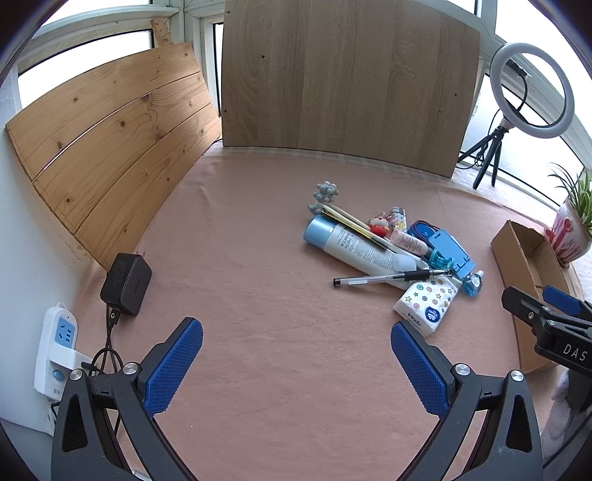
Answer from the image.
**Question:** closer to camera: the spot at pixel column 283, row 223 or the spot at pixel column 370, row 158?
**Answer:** the spot at pixel column 283, row 223

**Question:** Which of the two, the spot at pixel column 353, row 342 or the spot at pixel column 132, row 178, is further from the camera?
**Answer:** the spot at pixel column 132, row 178

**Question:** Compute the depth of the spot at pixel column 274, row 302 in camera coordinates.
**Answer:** 0.239 metres

